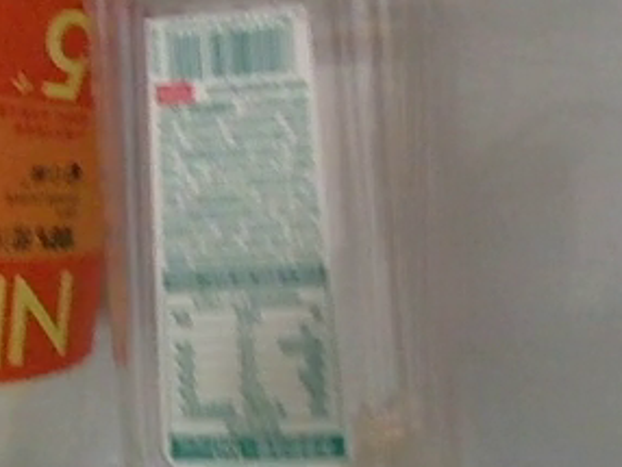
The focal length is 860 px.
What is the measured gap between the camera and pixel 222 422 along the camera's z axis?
13.6 centimetres

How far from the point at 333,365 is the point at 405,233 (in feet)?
0.080

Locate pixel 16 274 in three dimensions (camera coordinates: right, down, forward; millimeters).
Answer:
(-51, 7, 154)

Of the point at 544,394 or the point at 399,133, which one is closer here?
the point at 399,133

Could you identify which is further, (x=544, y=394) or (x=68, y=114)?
(x=544, y=394)

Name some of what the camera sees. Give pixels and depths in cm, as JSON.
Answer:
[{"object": "white-and-green printed label", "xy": [257, 283], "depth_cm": 13.4}]

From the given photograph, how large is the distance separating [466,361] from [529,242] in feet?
0.096

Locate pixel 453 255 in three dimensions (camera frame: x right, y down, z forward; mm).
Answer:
(31, 5, 182)

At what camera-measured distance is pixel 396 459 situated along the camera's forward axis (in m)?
0.138

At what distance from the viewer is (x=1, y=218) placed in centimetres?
15.1

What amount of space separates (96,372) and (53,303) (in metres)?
0.045

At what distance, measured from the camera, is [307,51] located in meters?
0.133

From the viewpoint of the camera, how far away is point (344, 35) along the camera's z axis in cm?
13.3

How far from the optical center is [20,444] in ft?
0.626

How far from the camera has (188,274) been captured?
137 millimetres

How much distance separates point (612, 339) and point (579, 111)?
0.049 meters

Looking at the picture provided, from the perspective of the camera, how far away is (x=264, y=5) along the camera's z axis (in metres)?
0.135

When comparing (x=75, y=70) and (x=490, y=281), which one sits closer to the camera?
(x=75, y=70)
